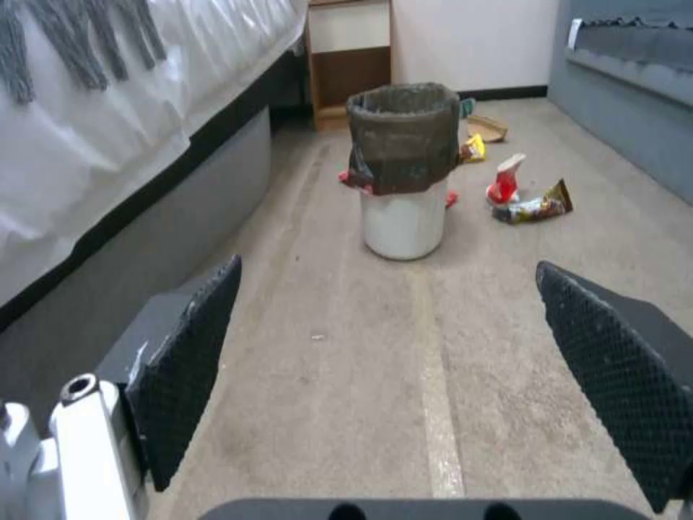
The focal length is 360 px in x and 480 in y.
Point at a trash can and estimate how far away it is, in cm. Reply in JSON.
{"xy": [403, 125], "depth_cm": 70.5}
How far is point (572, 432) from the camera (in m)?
0.480
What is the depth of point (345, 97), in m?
1.932
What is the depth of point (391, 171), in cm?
75.2
